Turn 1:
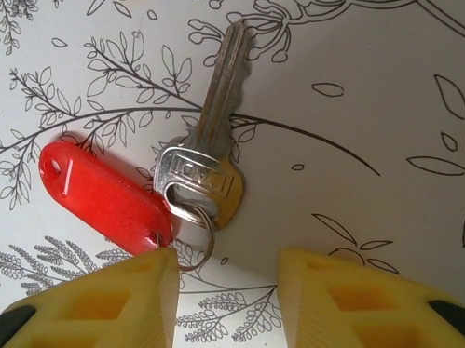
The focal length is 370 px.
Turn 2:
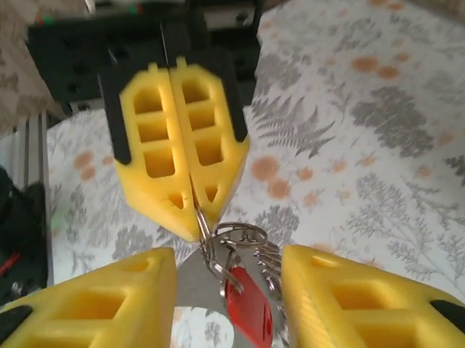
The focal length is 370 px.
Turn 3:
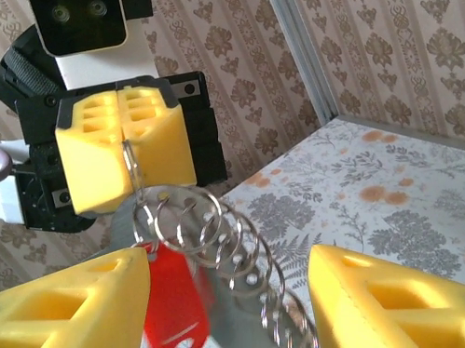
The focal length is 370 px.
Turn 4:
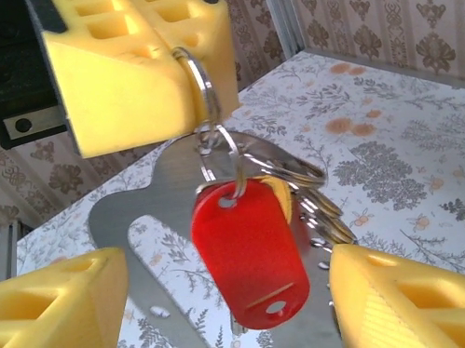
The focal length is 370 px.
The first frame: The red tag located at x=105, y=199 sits 4 cm from the gripper's fingertips.
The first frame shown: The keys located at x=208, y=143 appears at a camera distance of 9 cm.
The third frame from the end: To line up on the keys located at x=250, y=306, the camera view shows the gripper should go down.
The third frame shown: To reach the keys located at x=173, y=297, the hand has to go left.
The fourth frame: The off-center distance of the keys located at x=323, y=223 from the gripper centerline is 2 cm to the right.
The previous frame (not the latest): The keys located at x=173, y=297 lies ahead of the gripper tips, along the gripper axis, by 1 cm.
